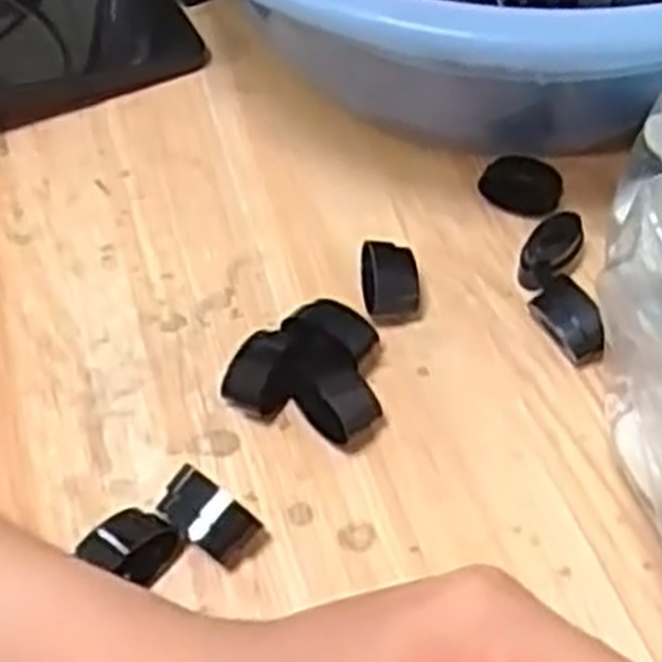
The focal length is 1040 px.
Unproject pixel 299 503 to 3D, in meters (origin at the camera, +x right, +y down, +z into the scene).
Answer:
(-0.010, 0.058, 0.364)

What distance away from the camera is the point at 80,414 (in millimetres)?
391

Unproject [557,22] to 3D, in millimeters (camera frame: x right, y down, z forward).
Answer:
(79, -108, 350)

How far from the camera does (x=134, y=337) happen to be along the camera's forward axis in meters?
0.409

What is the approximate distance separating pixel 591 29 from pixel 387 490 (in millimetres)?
179

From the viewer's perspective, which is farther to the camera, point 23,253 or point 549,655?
point 23,253

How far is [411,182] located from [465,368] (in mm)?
101

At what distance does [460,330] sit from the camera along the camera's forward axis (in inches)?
16.08

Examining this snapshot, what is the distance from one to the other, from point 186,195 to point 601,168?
7.32 inches

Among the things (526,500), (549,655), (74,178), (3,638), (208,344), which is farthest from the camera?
(74,178)

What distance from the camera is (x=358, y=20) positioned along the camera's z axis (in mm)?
356

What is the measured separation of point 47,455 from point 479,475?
15.1 cm

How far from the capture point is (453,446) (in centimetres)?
37.7

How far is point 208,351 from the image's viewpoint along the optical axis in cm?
40.2

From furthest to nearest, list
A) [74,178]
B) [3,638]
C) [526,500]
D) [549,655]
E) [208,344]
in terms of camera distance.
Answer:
[74,178] > [208,344] > [526,500] > [3,638] > [549,655]

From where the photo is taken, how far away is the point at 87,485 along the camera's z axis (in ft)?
1.224

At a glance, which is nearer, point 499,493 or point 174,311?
point 499,493

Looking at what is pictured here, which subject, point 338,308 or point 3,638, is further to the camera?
point 338,308

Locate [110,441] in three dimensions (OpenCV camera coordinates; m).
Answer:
(-0.078, 0.038, 0.383)

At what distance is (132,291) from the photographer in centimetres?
42.1

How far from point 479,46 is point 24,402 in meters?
0.209

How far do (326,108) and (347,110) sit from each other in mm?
10

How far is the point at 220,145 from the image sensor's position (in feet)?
1.560
